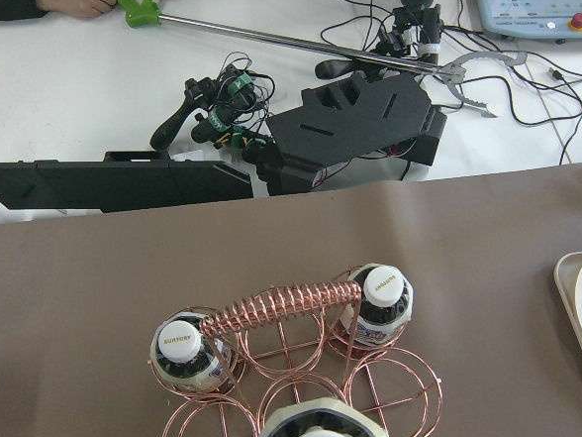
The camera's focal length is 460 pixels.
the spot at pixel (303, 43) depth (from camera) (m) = 0.895
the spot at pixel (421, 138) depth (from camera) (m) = 0.713
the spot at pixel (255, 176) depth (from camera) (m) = 0.759
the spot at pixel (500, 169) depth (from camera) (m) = 0.789
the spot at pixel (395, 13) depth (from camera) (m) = 0.881
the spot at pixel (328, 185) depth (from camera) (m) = 0.771
